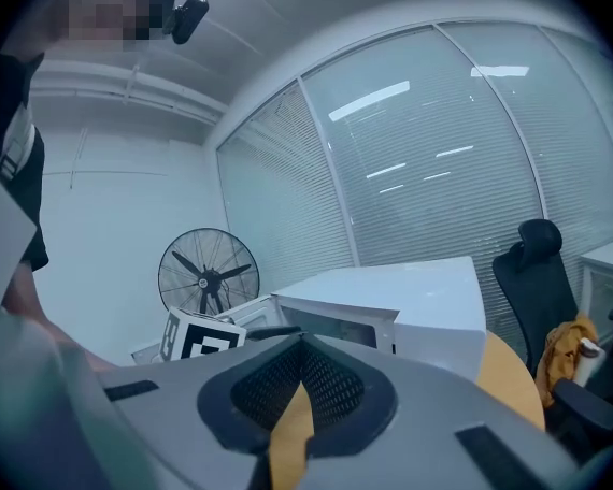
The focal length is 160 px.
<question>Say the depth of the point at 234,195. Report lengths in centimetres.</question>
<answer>136.5 cm</answer>
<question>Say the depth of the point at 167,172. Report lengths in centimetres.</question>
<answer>121.4 cm</answer>
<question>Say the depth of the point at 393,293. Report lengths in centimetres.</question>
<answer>23.6 cm</answer>
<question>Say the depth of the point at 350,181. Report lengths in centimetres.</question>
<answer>86.1 cm</answer>
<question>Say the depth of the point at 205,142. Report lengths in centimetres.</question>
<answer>152.4 cm</answer>
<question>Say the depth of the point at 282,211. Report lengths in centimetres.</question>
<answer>111.3 cm</answer>
